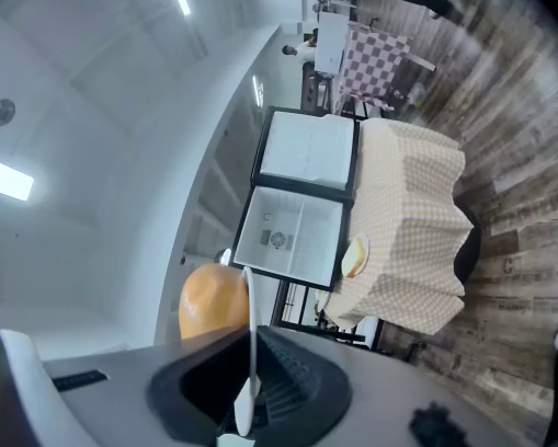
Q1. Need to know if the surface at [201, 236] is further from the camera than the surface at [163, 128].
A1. yes

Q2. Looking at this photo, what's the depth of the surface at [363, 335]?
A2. ~1.34 m

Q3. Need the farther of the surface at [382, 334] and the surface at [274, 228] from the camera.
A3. the surface at [382, 334]

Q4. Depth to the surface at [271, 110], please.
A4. ~0.76 m

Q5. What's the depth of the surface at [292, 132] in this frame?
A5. ~0.75 m

